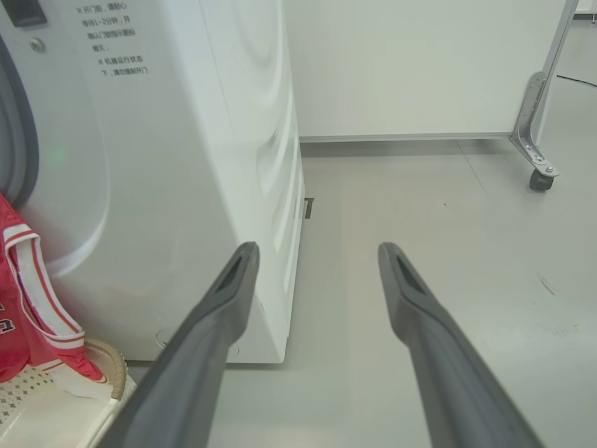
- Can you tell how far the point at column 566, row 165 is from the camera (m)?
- ~0.795 metres
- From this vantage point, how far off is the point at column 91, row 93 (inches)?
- ~7.7 inches
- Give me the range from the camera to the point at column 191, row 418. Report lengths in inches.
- ~2.2 inches
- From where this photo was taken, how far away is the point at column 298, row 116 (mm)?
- ~827 millimetres
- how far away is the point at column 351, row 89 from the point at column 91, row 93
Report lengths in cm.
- ~68.0 centimetres
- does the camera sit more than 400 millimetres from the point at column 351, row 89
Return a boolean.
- true
